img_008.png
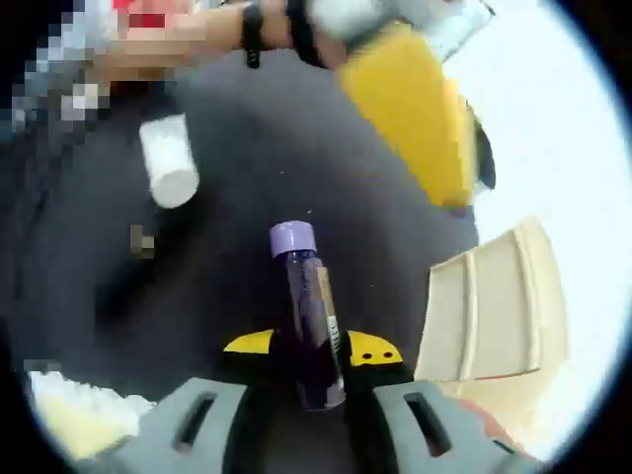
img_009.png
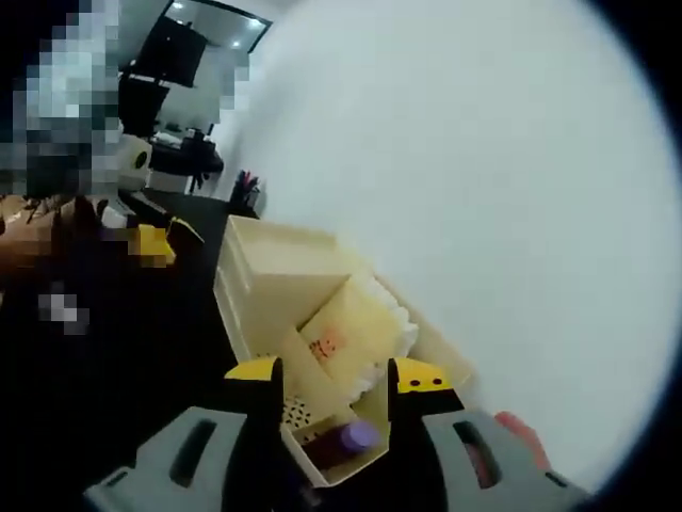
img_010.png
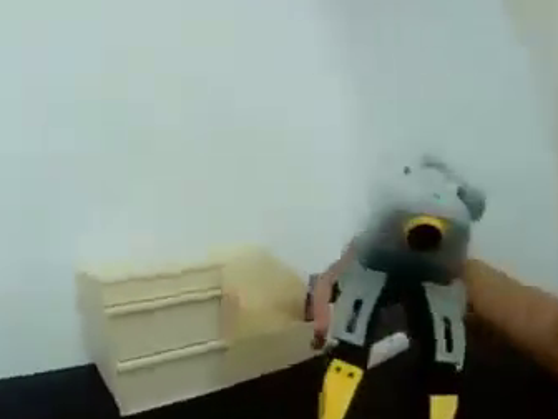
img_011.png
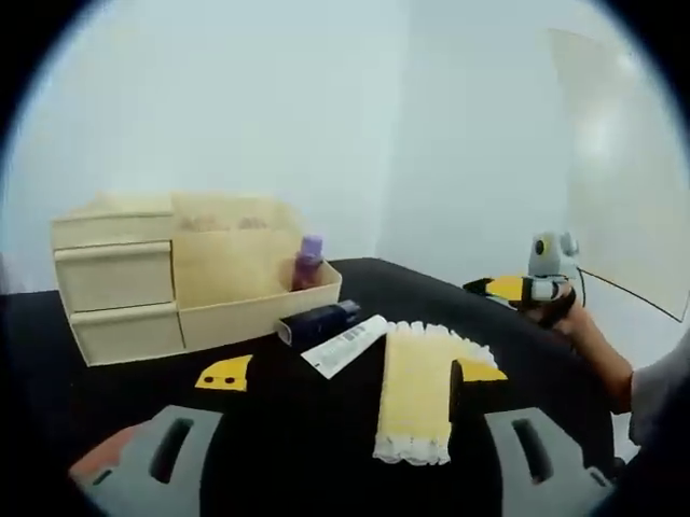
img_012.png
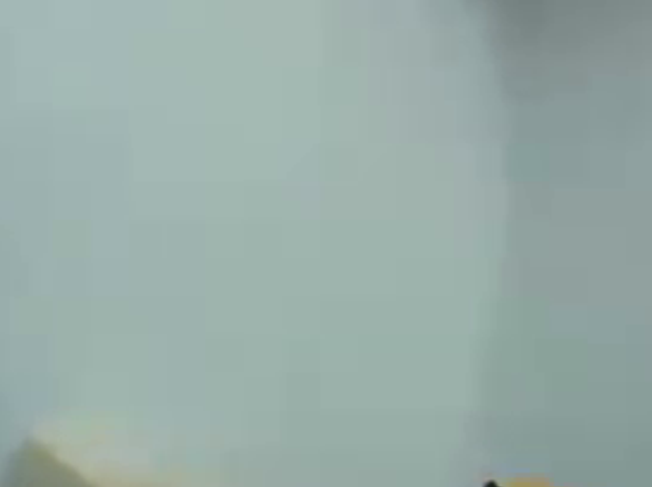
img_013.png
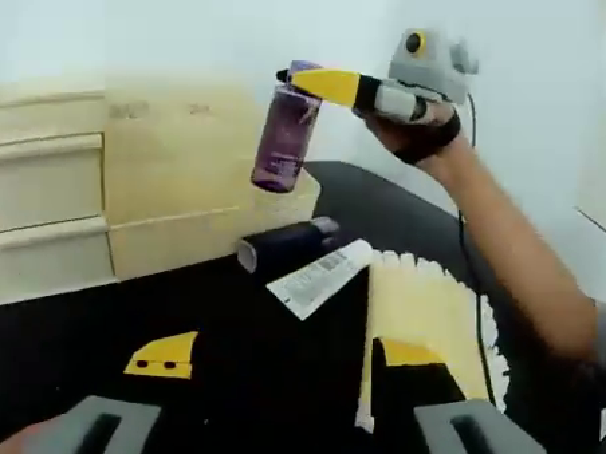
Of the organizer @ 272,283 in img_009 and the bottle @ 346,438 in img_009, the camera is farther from the organizer.
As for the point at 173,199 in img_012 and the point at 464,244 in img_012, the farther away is the point at 464,244 in img_012.
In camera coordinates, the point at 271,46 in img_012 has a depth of 69 centimetres.
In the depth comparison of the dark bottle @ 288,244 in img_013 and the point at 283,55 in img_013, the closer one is the dark bottle @ 288,244 in img_013.
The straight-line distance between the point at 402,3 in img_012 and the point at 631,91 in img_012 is 58 centimetres.
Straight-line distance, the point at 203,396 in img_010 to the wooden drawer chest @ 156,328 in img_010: 10 centimetres.
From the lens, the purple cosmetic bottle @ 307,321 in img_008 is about 10 centimetres away.
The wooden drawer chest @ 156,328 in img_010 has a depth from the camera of 33 centimetres.
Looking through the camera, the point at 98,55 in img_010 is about 51 centimetres away.
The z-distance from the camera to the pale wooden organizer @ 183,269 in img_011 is 24 centimetres.
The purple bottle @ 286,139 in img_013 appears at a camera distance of 21 centimetres.
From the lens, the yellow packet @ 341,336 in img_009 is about 28 centimetres away.
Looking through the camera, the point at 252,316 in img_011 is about 23 centimetres away.
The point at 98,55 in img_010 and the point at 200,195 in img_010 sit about 31 centimetres from each other.
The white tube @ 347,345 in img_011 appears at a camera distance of 24 centimetres.
